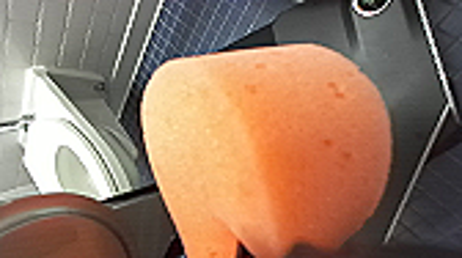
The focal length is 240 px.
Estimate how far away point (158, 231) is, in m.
0.230
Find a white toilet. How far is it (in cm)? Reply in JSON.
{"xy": [81, 152], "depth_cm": 74.8}
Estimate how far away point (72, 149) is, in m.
0.770
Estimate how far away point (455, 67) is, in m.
0.530
